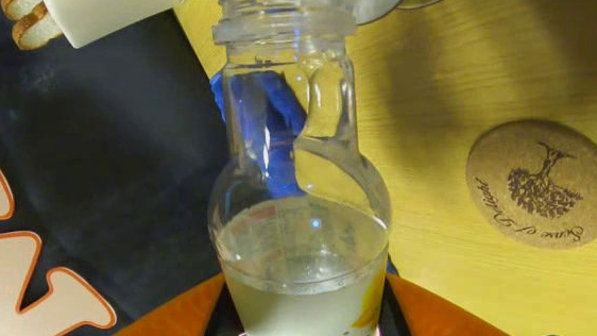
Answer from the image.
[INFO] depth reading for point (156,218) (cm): 44
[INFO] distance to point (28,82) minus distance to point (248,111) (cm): 25
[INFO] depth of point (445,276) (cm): 31
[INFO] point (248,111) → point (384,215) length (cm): 5
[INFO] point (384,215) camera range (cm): 10
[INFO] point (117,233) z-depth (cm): 41
